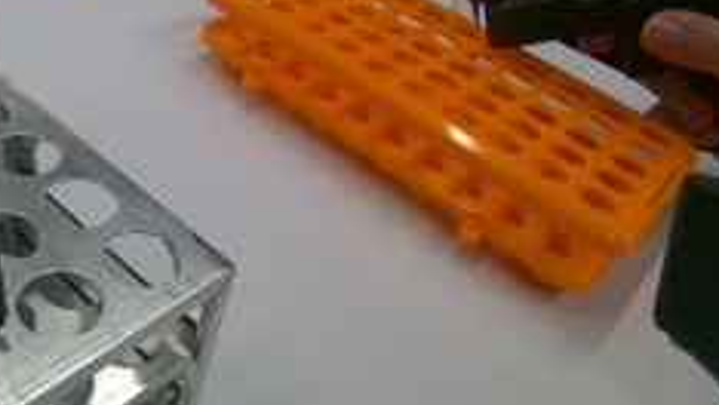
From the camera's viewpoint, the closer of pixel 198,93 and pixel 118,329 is pixel 118,329.
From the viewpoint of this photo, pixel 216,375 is 22.4 centimetres away.
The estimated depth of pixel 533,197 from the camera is 28.8 centimetres.
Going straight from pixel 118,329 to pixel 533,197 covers 19.5 centimetres.
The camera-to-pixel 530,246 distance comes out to 30.0 centimetres.
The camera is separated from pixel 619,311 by 32.1 centimetres.
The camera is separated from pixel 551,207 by 28.5 centimetres.
